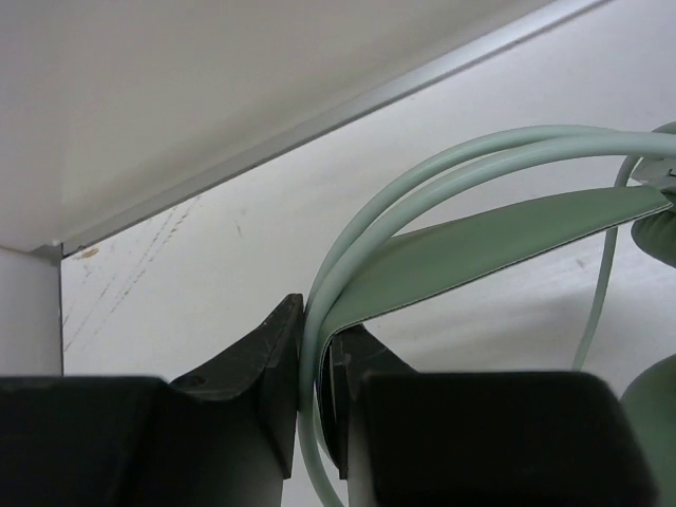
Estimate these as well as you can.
From the lens, pixel column 80, row 448 is about 30 mm away.
Of the two, pixel column 281, row 476 and pixel column 264, row 190, the one nearest the camera is pixel column 281, row 476.
The camera is separated from pixel column 55, row 459 by 30 mm.
The distance between the camera and pixel column 27, row 367 comes out to 573 mm.
The distance between the camera and pixel column 212, row 456 comes out to 41 mm.
The distance between the camera and pixel column 6, row 342 comes out to 560 mm.
Taking depth into account, pixel column 281, row 476 and pixel column 55, row 459 are 45 mm apart.
